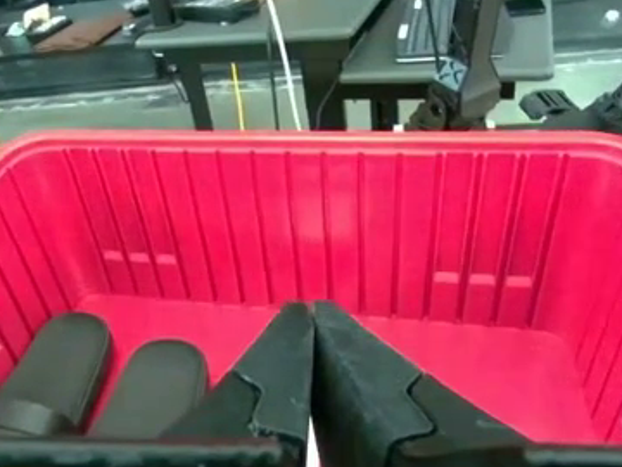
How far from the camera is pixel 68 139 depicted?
535mm

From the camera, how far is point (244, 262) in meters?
0.58

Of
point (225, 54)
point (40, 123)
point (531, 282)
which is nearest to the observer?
point (531, 282)

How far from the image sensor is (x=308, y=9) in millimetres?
1159

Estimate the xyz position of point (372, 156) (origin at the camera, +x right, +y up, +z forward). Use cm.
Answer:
(5.1, 6.6, 48.6)

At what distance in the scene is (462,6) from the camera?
2.121ft

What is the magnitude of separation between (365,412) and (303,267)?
0.50m

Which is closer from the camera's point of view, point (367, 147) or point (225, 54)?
point (367, 147)

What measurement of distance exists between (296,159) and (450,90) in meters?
0.28

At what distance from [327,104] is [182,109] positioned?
8.394ft

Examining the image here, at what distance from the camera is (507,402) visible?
50.3 centimetres

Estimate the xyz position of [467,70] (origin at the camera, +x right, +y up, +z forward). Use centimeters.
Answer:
(18.0, 19.0, 66.7)

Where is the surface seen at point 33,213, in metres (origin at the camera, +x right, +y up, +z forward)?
(-0.284, 0.020, 0.546)

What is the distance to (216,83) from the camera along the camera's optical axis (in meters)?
3.42

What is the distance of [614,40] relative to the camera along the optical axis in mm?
3719

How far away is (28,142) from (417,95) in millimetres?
666

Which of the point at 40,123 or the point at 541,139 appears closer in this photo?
the point at 541,139

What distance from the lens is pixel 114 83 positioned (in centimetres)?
371.3

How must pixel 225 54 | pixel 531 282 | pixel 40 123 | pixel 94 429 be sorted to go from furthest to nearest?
pixel 40 123 > pixel 225 54 > pixel 531 282 > pixel 94 429

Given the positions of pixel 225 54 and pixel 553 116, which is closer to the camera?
pixel 553 116

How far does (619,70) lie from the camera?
339.0 cm

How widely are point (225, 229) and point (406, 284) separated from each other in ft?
0.61

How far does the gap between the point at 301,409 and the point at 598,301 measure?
0.47 meters
